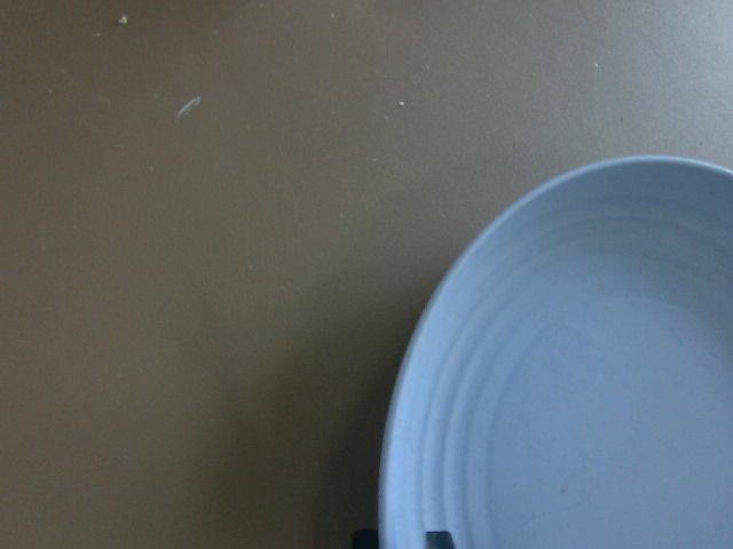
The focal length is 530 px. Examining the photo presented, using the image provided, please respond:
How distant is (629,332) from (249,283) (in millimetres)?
140

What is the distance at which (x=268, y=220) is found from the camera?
177mm

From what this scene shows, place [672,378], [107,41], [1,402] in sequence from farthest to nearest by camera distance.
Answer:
[672,378] → [107,41] → [1,402]

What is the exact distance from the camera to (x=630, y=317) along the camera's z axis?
199 mm

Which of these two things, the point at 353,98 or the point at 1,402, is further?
the point at 353,98

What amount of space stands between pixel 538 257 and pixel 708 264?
0.234 ft

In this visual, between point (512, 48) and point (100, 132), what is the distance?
0.516 ft

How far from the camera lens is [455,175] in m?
0.198

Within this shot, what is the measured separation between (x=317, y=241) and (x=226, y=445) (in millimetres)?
71

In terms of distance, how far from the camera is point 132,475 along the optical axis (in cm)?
15.4

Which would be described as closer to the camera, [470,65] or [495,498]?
[495,498]

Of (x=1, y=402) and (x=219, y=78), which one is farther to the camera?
(x=219, y=78)

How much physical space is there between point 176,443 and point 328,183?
96 mm

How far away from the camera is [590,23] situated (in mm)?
228

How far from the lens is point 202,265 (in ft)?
0.553

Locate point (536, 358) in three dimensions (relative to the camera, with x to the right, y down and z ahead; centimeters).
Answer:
(6.0, 2.9, 18.8)

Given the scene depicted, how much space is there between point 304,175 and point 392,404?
0.082 metres

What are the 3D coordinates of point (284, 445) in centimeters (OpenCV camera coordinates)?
(-2.6, 5.2, 16.6)

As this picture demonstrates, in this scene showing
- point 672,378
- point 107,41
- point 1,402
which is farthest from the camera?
point 672,378

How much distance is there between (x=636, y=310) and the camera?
0.657ft

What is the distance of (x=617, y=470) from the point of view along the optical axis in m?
0.190

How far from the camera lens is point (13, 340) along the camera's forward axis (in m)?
0.151

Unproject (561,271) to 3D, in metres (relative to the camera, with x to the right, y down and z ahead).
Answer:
(0.070, -0.002, 0.191)
